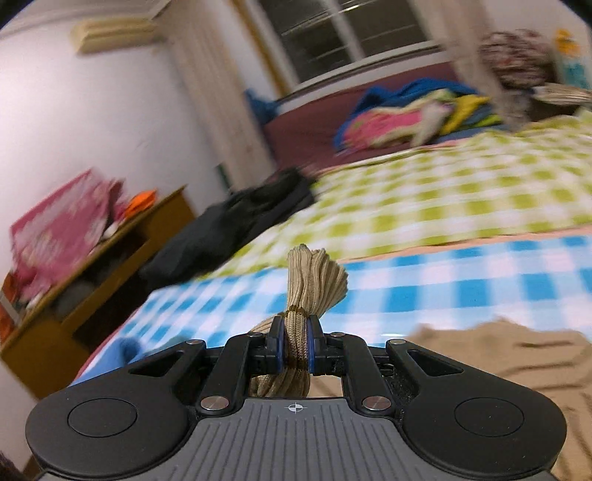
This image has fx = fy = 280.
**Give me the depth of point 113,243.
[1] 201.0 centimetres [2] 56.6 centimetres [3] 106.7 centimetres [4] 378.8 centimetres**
3

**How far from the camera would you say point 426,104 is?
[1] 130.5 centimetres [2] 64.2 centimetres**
1

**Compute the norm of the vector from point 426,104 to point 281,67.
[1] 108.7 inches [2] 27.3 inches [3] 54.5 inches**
3

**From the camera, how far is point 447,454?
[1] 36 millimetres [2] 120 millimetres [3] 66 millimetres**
1

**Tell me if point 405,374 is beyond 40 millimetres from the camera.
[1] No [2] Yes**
2

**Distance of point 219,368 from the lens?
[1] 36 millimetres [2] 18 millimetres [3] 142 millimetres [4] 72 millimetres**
4

